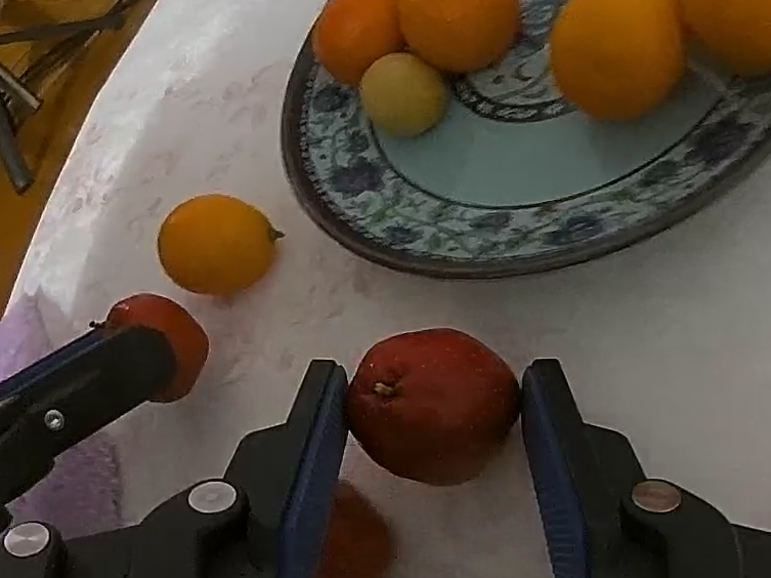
how wide the red apple at [428, 399] is? Report lengths in centimeters. Just the number.
3.0

Any idea how wide the small yellow fruit at [405, 93] is? Report lengths in centimeters. Just the number.
2.5

Ranking the blue patterned plate and the red apple at [428, 399] by distance from the camera, which comes out farther?
blue patterned plate

How far away from the viewer does the small yellow fruit at [405, 93] sit? Report lengths in centimeters. Just the number.
17.5

